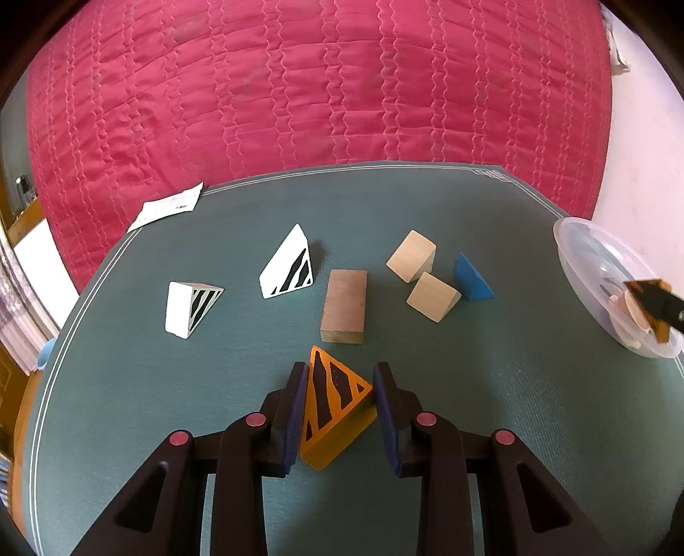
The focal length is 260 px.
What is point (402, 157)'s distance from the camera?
45.7cm

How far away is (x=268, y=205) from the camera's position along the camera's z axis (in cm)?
33.8

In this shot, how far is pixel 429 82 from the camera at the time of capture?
0.353 m

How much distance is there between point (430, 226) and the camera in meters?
0.277

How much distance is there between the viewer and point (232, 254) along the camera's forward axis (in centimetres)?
25.6

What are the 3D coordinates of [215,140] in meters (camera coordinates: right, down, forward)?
(-0.239, -0.297, 0.382)

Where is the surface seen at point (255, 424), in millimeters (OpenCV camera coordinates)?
(-29, 41, 77)

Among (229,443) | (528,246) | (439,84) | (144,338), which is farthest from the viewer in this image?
(439,84)

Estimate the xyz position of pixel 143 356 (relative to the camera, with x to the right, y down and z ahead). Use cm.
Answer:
(-16.4, 4.6, 16.6)

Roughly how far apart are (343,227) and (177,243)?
0.217m

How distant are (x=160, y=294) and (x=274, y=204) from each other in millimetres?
193

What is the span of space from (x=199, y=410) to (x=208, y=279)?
13.4cm

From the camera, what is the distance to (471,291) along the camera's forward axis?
0.611 ft

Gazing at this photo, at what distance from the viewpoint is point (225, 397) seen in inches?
5.71

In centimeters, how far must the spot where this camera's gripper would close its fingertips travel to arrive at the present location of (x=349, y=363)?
3.1

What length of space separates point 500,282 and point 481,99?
0.453 metres

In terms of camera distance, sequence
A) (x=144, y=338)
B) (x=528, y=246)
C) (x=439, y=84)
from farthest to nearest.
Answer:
1. (x=439, y=84)
2. (x=528, y=246)
3. (x=144, y=338)

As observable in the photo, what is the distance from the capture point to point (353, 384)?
111 mm

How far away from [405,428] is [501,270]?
0.675 ft

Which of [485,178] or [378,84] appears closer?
[378,84]

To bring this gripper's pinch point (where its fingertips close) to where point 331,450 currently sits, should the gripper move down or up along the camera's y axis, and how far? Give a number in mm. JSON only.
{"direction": "down", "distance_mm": 33}

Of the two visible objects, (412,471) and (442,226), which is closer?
(412,471)

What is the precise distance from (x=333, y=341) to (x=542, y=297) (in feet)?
0.626

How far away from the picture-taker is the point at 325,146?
0.429 metres

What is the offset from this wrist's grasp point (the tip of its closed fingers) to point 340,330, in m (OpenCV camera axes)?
(-0.002, -0.016, 0.033)

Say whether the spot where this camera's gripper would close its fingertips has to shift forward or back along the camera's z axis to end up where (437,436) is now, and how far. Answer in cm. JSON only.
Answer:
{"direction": "back", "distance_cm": 6.2}

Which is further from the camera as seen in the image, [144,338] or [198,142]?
[198,142]
